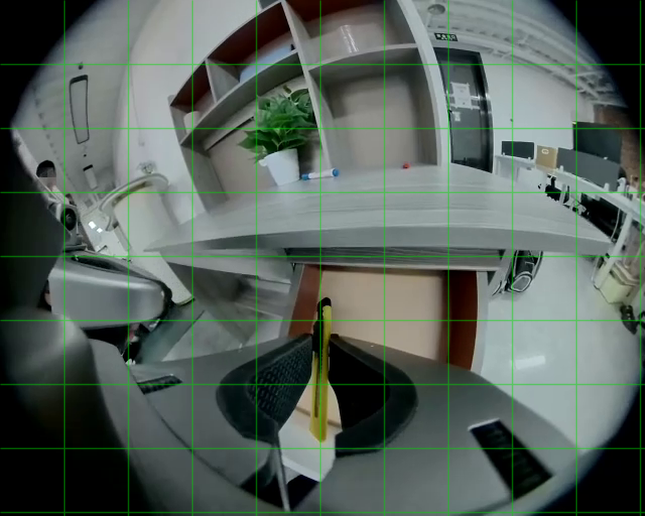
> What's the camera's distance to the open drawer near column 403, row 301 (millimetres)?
165 millimetres
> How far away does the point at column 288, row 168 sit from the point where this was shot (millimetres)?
414 millimetres
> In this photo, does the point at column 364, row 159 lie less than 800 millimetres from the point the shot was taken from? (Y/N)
Y
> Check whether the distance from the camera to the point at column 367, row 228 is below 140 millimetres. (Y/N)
Y
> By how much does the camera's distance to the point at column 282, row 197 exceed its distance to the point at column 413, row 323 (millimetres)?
65 millimetres
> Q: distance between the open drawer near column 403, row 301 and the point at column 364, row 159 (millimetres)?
425 millimetres
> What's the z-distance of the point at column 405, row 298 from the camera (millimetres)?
165 millimetres
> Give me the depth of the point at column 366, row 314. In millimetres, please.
174 millimetres
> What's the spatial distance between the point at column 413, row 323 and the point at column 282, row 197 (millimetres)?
244 millimetres
